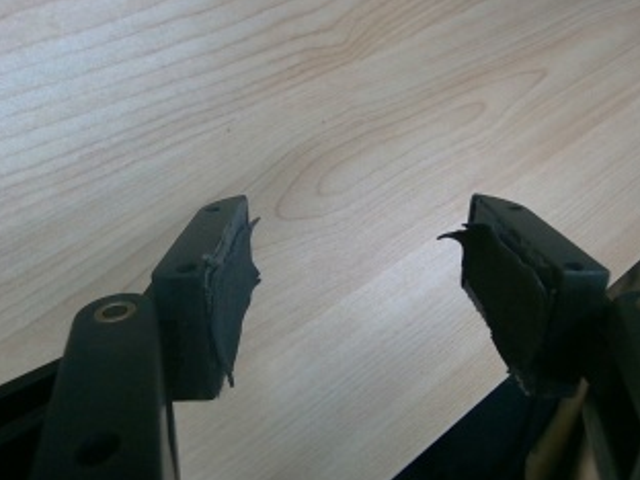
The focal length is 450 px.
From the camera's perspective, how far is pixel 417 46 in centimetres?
22.2

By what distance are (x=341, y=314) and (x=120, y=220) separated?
0.333ft

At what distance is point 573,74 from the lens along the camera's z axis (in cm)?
25.4

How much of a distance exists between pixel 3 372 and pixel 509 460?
34.0cm

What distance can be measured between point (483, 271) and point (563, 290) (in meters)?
0.03

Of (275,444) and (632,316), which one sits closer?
(632,316)

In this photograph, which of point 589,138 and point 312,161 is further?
point 589,138

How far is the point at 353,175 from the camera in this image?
0.683 ft

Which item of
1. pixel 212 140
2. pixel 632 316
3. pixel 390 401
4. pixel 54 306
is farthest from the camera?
pixel 390 401

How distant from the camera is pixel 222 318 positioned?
86 millimetres

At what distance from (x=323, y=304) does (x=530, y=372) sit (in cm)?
12.5

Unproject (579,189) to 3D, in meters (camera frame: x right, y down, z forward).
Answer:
(0.150, -0.029, 0.252)

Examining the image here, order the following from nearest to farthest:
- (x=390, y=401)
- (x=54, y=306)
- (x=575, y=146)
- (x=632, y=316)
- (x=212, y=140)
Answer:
(x=632, y=316), (x=54, y=306), (x=212, y=140), (x=390, y=401), (x=575, y=146)

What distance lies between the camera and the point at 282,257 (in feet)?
0.64

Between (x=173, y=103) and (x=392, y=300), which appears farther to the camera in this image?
(x=392, y=300)

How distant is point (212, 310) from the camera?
80 mm

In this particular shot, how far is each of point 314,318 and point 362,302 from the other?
0.078 feet

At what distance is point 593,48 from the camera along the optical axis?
0.852 ft

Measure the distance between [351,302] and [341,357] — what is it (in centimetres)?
2.5

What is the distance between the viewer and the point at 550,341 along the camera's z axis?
0.08 meters

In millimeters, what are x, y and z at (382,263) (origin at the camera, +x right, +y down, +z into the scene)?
(30, 11, 211)

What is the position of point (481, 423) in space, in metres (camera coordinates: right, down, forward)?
(0.124, 0.141, 0.340)

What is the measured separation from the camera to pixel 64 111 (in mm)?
171
